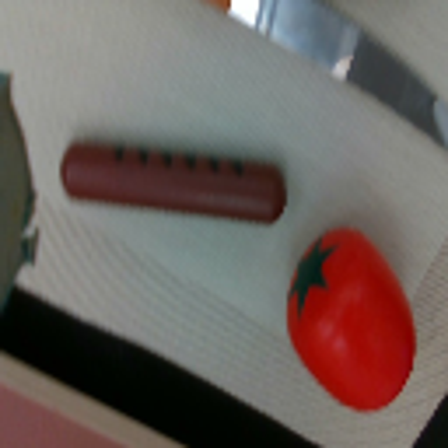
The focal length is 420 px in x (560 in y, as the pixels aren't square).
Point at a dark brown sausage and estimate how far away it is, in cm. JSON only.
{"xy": [173, 180], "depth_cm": 19.0}
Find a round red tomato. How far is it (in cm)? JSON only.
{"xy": [355, 320], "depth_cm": 17.6}
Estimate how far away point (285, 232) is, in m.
0.208
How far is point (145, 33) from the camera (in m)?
0.184
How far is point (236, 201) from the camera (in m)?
0.189
